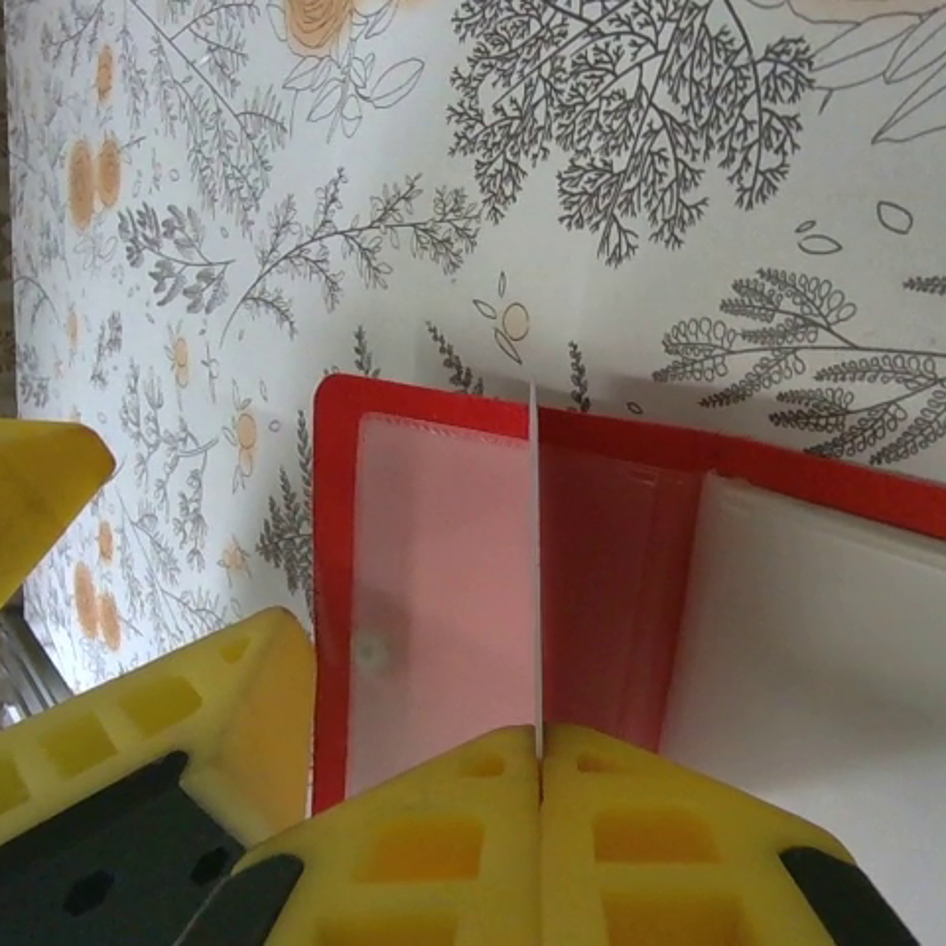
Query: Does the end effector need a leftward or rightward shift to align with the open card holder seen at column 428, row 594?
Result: Left, no doubt.
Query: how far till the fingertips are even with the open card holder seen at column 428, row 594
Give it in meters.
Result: 0.059 meters or so.
